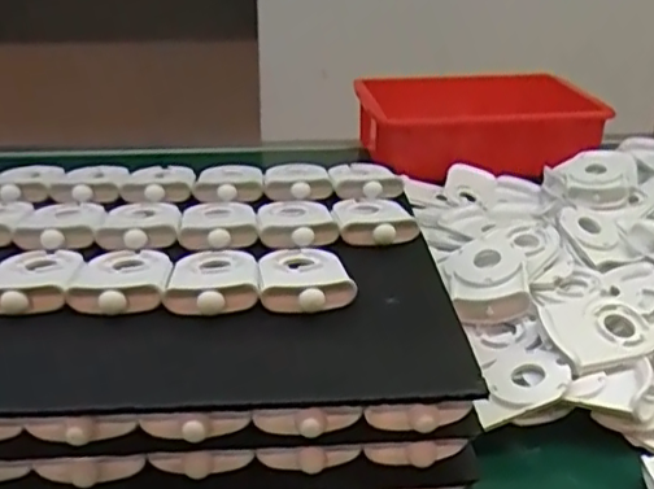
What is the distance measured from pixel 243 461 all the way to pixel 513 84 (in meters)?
0.85

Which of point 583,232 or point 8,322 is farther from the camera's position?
point 583,232

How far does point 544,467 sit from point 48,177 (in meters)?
0.45

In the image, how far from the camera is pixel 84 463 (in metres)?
0.39

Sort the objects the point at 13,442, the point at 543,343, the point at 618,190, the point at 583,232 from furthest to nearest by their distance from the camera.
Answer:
1. the point at 618,190
2. the point at 583,232
3. the point at 543,343
4. the point at 13,442

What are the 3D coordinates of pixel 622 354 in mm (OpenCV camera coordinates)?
(203, 76, 507)

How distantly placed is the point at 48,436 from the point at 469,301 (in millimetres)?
310

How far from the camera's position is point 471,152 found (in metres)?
0.92

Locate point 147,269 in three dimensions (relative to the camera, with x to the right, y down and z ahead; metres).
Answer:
(-0.120, 0.016, 0.490)

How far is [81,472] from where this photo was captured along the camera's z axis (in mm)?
391

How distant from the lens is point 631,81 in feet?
4.85

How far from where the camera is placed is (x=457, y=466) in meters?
0.41

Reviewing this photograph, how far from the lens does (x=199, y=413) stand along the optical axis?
1.237 ft

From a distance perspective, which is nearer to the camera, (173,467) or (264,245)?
(173,467)

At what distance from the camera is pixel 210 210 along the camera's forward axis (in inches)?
23.51

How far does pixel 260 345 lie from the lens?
1.444 ft

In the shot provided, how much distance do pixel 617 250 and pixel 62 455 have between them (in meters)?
0.49

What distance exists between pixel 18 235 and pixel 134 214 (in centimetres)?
9.4

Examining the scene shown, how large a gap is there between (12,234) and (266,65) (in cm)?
97.6

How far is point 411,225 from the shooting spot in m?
0.56

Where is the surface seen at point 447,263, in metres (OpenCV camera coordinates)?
(0.104, 0.017, 0.640)

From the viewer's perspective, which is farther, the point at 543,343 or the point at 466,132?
the point at 466,132

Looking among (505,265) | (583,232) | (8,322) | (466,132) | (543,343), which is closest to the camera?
(8,322)
